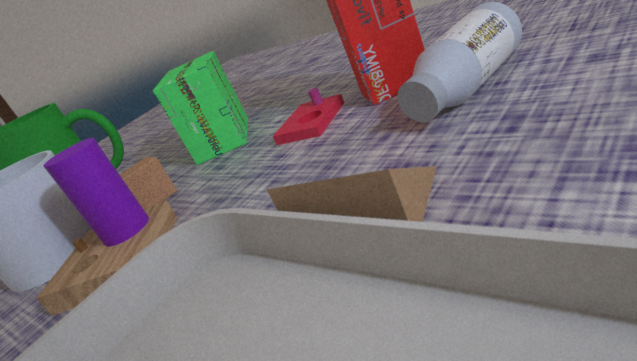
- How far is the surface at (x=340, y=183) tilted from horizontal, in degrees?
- ~90 deg
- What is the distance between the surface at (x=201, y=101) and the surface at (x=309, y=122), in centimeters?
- ~10.4 centimetres
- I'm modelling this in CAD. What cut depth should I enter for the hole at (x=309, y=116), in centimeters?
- ~0.6 centimetres
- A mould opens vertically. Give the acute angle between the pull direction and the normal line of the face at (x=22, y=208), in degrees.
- ~90 deg
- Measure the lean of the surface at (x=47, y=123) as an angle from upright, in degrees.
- ~1 deg
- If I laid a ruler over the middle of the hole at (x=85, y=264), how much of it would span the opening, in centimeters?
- ~1.8 centimetres
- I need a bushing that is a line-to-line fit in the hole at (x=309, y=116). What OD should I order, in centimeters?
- ~2.3 centimetres
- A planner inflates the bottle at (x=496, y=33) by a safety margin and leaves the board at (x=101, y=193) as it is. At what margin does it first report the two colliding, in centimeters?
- ~18.7 centimetres
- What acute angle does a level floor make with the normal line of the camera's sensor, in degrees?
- ~26 deg
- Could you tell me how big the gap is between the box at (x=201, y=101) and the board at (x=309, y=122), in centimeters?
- ~4.5 centimetres
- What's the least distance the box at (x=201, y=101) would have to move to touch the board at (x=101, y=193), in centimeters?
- ~9.7 centimetres
